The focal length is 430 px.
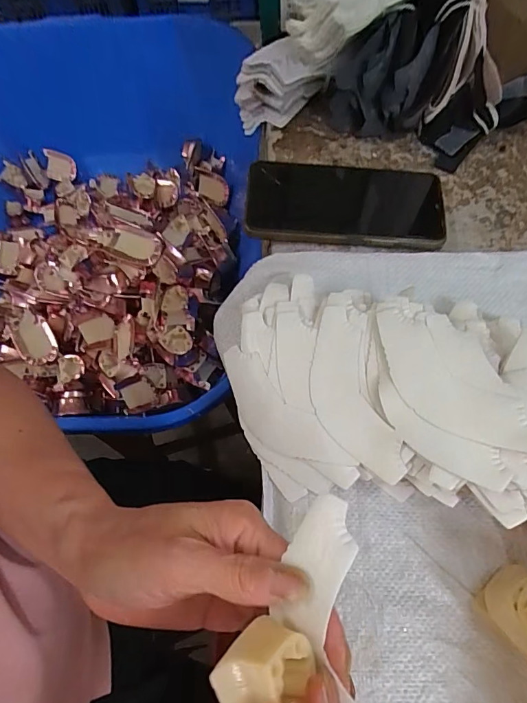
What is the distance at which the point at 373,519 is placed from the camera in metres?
0.253

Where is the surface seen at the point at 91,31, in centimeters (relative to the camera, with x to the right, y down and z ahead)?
(-25.6, -47.2, 77.3)

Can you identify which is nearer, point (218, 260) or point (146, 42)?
point (218, 260)

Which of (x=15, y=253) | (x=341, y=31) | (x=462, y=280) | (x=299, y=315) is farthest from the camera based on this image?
(x=15, y=253)

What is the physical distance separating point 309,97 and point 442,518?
405 millimetres

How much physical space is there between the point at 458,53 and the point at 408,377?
1.044ft

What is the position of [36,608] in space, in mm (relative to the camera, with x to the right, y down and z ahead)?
(-134, 153, 239)

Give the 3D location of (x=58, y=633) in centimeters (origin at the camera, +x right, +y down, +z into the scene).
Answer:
(-12.5, 17.4, 24.3)

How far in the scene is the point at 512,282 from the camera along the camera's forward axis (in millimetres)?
342

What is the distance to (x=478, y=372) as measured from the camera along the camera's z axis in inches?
9.55

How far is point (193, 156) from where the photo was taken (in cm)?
76.3

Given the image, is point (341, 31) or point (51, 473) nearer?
point (51, 473)

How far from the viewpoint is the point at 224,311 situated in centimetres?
36.3

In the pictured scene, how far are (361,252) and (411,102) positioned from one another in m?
0.156

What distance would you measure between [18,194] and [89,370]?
40.6 centimetres

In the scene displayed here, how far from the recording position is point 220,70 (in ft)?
2.535

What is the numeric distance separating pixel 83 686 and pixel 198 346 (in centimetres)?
32.7

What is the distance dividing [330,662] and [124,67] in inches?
36.01

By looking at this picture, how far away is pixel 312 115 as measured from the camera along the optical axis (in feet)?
1.469

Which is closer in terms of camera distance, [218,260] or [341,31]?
[341,31]

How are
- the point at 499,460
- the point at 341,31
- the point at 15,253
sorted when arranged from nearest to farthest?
the point at 499,460, the point at 341,31, the point at 15,253

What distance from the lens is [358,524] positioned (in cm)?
25.1

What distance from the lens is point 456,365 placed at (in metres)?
0.250
